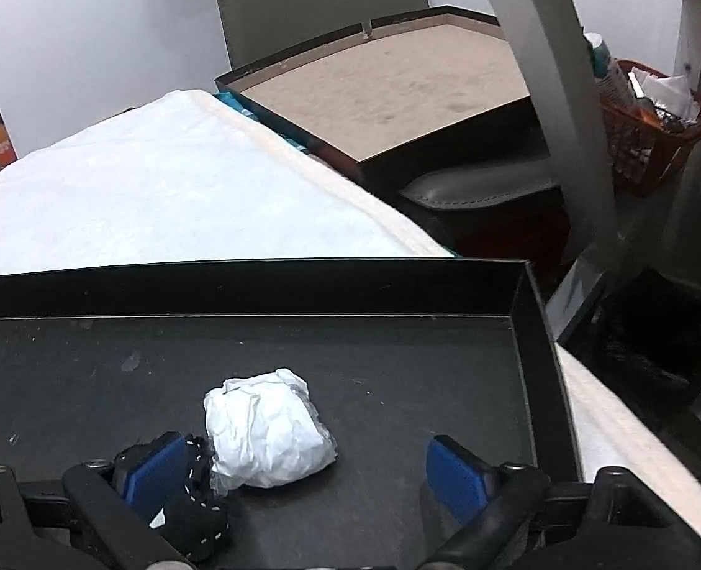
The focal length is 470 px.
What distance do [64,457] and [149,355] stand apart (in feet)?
0.209

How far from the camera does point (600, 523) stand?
7.2 centimetres

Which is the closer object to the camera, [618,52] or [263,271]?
[263,271]

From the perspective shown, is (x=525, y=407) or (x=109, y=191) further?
(x=109, y=191)

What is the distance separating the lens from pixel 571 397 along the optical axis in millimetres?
173

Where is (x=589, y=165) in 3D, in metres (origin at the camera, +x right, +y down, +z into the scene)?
(0.192, -0.099, 0.329)

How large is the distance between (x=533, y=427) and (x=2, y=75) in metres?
1.529

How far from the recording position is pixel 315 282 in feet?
0.674

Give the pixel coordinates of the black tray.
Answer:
(533, 316)

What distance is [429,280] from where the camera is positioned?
0.663ft

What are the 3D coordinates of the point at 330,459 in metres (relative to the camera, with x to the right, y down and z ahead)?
(-0.006, 0.059, 0.151)

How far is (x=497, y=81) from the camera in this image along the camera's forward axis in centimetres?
47.3

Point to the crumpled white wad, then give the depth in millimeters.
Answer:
[269,431], 144 millimeters

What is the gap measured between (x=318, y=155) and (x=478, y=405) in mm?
244

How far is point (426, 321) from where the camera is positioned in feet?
0.686

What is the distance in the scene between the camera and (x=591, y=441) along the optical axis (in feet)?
0.514

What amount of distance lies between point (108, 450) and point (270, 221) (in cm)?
16.9

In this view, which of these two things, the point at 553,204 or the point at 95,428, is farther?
the point at 553,204

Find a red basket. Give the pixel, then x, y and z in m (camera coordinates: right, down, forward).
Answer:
(654,136), at (0.253, -0.128, 0.310)

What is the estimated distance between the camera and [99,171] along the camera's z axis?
393mm
